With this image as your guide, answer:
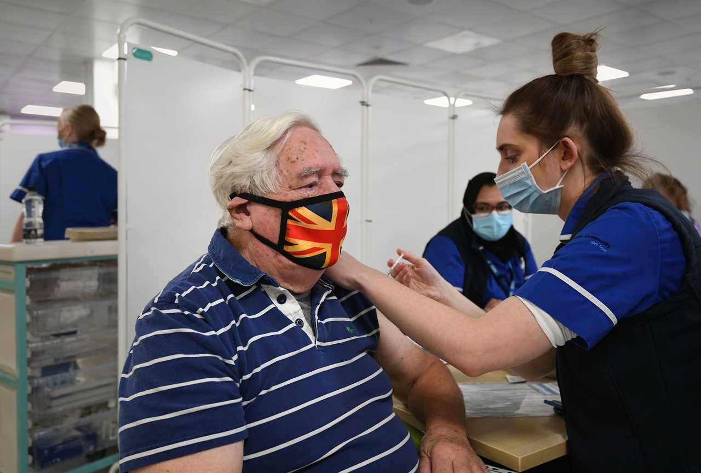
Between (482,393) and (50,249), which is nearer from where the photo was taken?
(482,393)

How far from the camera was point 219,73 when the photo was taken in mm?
2818

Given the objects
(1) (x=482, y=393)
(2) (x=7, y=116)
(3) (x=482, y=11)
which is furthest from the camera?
(2) (x=7, y=116)

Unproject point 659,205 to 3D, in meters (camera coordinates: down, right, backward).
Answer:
(-0.07, 0.65, -1.15)

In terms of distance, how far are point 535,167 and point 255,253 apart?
75 centimetres

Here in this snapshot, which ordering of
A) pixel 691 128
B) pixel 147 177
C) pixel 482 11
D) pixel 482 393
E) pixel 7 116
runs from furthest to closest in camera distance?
pixel 7 116
pixel 691 128
pixel 482 11
pixel 147 177
pixel 482 393

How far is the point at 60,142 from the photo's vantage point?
3.70 m

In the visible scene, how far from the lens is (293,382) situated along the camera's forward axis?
114 centimetres

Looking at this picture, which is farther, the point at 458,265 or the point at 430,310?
the point at 458,265

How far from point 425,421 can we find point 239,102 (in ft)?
6.69

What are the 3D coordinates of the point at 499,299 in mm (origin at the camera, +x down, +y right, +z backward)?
(331, 786, -2910)

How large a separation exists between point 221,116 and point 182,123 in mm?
253

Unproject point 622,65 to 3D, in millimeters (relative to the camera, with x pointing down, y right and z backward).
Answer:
(-2459, 3920, -7938)

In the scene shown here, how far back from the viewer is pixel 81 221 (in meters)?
3.66

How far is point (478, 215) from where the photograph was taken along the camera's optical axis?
298cm

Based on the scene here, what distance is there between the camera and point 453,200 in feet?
13.8

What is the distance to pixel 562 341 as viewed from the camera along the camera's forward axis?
1.15 meters

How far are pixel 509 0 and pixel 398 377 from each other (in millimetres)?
4868

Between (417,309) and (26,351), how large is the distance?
208cm

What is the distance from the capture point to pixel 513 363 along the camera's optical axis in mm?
1167

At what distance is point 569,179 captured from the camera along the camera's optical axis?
1396 millimetres

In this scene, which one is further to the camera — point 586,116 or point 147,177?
point 147,177

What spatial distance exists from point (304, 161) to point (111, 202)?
288cm
